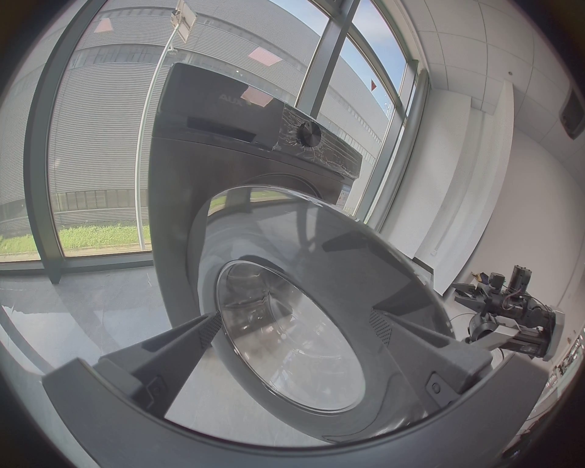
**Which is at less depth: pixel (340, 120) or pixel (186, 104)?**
pixel (186, 104)

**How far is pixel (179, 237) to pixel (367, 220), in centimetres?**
238.5 cm

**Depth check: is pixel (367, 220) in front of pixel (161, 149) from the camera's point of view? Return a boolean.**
false

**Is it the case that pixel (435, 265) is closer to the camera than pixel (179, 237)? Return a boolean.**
false

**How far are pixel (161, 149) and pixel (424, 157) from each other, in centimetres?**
282.9 cm

